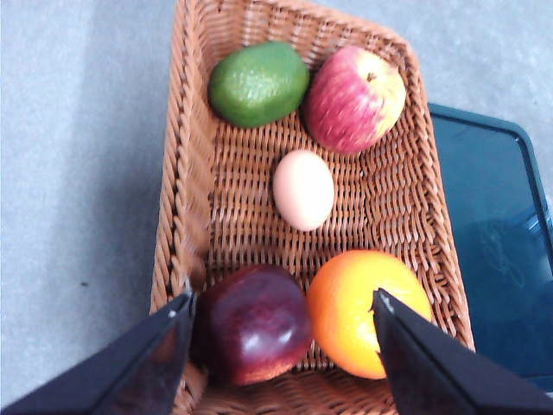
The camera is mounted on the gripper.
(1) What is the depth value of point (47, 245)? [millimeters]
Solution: approx. 241 millimeters
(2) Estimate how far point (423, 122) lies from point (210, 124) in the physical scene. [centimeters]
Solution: approx. 16.4 centimeters
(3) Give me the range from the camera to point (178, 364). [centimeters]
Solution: approx. 10.9 centimeters
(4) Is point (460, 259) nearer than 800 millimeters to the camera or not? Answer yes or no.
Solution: yes
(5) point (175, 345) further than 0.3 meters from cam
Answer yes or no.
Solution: no
